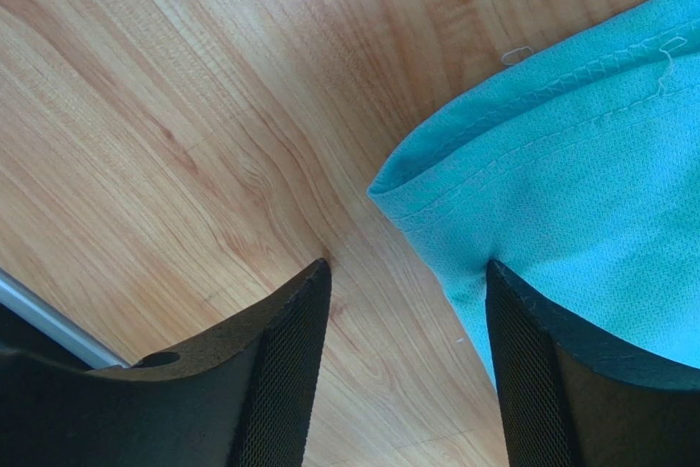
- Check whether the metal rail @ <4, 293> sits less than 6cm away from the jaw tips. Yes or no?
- No
